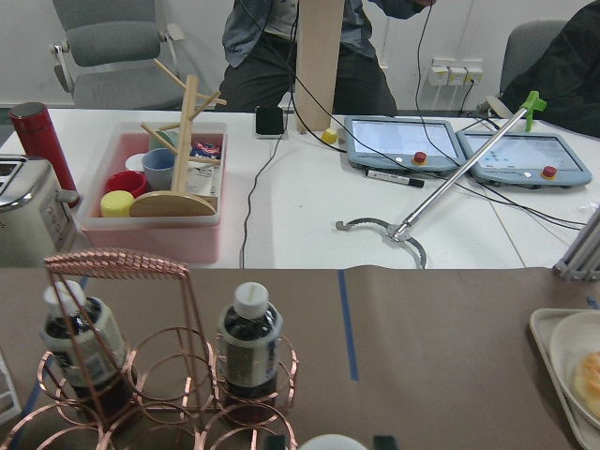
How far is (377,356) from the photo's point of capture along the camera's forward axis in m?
0.600

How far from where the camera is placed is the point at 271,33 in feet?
4.670

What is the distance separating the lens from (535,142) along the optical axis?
118.1 cm

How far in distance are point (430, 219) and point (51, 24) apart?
87.43 inches

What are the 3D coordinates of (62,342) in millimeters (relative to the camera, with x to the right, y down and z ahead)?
(-217, 105, 398)

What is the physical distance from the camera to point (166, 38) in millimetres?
2171

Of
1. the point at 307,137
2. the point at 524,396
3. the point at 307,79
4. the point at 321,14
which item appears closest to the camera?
the point at 524,396

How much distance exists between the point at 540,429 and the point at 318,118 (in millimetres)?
885

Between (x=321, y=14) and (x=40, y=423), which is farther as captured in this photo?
(x=321, y=14)

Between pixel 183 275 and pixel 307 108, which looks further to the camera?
pixel 307 108

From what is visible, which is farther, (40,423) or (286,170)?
(286,170)

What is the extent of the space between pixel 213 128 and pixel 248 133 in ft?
0.701

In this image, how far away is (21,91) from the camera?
2.417 metres

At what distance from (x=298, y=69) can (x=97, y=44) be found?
1.430 metres

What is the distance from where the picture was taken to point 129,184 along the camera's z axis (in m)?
0.875

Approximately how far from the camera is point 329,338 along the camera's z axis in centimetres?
61.7

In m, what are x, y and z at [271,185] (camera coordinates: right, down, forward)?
(-0.069, -0.100, 1.033)

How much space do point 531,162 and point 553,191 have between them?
0.093 meters

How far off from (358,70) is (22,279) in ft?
3.771

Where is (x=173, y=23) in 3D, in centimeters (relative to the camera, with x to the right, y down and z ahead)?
(-64.5, -103.9, 222.2)

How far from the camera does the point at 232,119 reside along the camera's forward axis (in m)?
1.242

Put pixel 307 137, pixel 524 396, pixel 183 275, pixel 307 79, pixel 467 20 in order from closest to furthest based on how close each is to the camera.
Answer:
pixel 183 275 → pixel 524 396 → pixel 307 79 → pixel 307 137 → pixel 467 20

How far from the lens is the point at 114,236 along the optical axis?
0.762 meters
